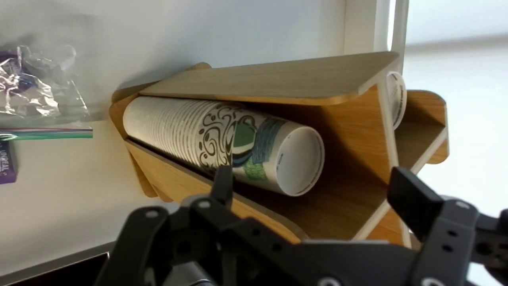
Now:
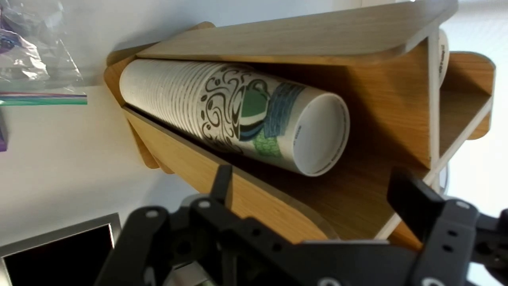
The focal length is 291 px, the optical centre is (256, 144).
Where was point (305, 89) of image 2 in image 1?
[285, 124]
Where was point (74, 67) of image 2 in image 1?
[83, 104]
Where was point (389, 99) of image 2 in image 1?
[355, 131]
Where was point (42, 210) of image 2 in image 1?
[44, 239]
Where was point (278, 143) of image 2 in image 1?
[263, 168]
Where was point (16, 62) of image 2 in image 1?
[32, 101]
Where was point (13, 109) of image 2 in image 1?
[24, 143]
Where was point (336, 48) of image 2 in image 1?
[308, 91]
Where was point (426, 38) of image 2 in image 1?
[375, 84]
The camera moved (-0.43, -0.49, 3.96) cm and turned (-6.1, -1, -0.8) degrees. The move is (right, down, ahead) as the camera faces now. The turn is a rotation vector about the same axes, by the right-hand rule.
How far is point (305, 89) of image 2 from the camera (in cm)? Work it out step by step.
Same point in image 1: (285, 124)
Lens distortion: small
With the camera's turn undone = (285, 124) rotated by (6.1, 1, 0.8) degrees = (291, 93)
Parallax in x = 291 - 305 = -14 px
Pixels from centre = 291 - 256 = 35 px
Depth = (focal length · move right - pixels from centre · move ahead) / parallax = (291 · (-0.43) - 35 · 3.96) / (-14) = (-125.13 - 138.6) / (-14) = -263.73 / (-14) = 18.8 cm
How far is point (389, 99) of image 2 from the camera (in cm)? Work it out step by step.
Same point in image 1: (355, 131)
Lens distortion: small
With the camera's turn undone = (355, 131) rotated by (6.1, 1, 0.8) degrees = (362, 101)
Parallax in x = 362 - 389 = -27 px
Pixels from centre = 362 - 256 = 106 px
Depth = (focal length · move right - pixels from centre · move ahead) / parallax = (291 · (-0.43) - 106 · 3.96) / (-27) = (-125.13 - 419.76) / (-27) = -544.89 / (-27) = 20.2 cm
